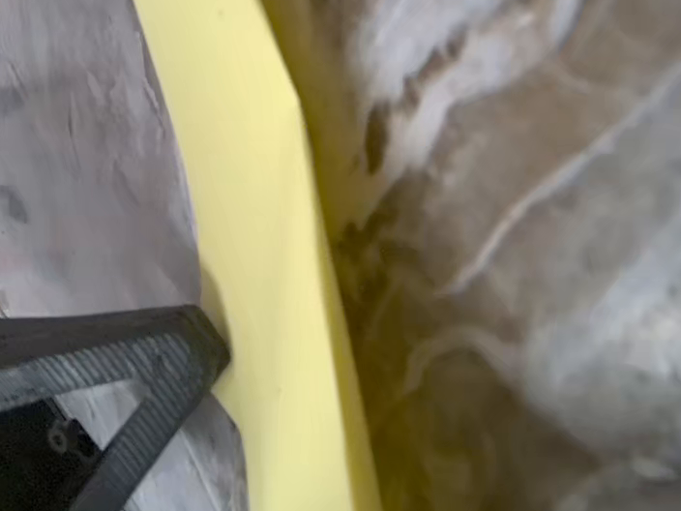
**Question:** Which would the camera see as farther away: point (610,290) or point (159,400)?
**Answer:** point (159,400)

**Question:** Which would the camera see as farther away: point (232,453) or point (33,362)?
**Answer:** point (232,453)

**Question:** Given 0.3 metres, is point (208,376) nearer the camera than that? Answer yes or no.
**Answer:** yes

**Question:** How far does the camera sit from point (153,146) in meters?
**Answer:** 0.160

